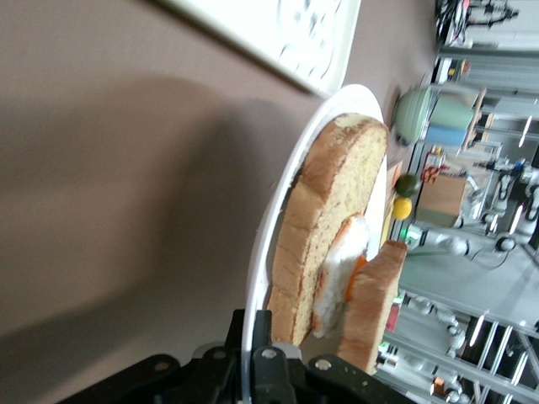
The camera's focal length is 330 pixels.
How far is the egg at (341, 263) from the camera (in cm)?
20.3
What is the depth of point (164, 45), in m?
0.141
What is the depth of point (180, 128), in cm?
16.4
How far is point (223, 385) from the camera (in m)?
0.099
